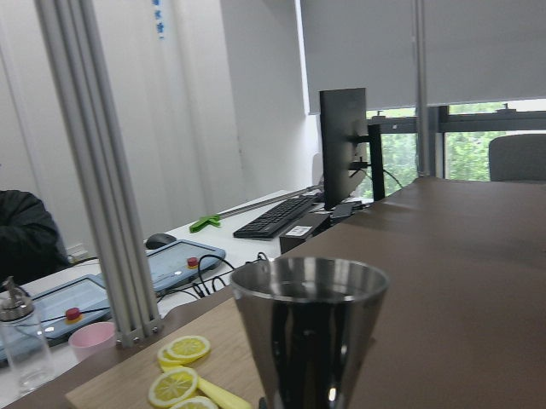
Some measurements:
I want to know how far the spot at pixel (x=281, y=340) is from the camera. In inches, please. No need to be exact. approx. 4 inches
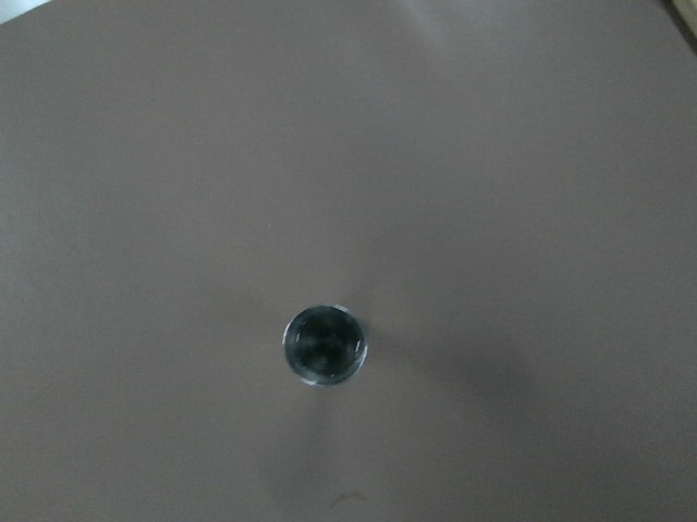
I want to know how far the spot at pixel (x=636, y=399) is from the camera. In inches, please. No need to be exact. approx. 15 inches
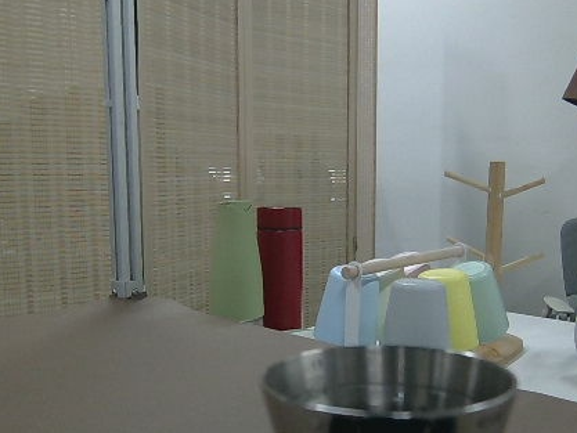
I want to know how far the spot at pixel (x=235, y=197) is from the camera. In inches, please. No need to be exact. approx. 68 inches
